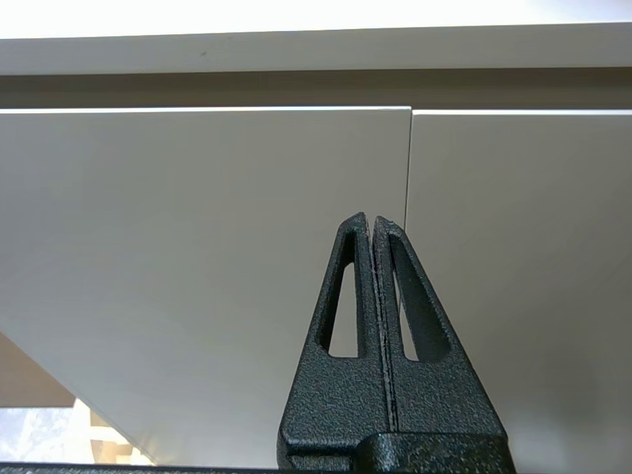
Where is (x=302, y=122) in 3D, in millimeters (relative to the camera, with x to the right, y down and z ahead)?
(-9, -75, 284)

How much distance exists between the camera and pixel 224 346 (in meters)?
0.50

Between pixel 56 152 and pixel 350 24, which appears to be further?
pixel 56 152

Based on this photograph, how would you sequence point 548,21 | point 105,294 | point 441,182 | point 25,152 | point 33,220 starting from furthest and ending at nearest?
point 105,294
point 33,220
point 25,152
point 441,182
point 548,21

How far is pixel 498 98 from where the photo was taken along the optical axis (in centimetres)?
25.9

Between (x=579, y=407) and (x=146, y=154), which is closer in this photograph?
(x=146, y=154)

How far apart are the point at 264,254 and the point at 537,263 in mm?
227

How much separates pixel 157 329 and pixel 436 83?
39.7cm

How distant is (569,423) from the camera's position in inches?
20.08

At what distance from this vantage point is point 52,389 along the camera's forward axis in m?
1.02

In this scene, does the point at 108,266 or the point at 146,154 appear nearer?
the point at 146,154

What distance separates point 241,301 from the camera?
0.43m

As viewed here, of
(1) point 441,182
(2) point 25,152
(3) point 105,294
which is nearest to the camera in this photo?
(1) point 441,182

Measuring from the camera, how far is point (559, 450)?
56.6 cm

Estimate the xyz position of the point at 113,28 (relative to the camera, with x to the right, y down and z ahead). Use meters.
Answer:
(-0.126, -0.130, 0.273)

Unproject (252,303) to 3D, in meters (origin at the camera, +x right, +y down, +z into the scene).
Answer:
(-0.063, 0.067, 0.431)

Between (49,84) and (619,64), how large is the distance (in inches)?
14.28

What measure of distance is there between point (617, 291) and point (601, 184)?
0.391ft

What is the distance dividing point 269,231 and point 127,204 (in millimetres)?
120

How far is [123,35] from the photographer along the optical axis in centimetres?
26.7

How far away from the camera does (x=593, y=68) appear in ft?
0.80

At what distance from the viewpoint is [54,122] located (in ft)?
1.03

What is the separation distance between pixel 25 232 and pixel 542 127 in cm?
43.9
